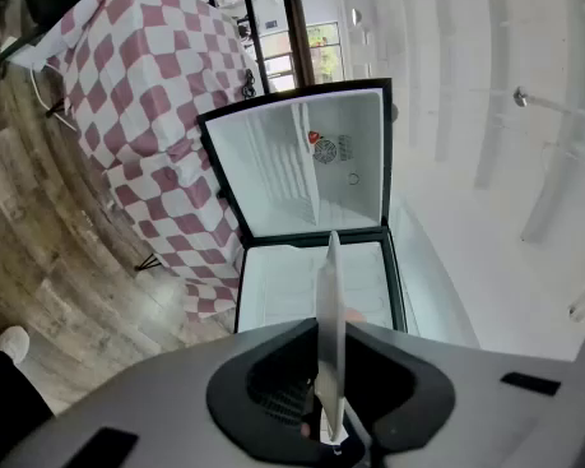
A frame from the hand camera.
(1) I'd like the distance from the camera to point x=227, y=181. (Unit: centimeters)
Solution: 51.6
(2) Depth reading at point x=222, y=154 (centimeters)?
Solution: 47.9
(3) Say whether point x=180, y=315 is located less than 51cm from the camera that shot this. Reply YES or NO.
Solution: NO.
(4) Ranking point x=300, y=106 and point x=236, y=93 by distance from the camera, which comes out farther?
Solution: point x=236, y=93
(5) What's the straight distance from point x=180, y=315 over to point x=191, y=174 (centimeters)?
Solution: 109.0
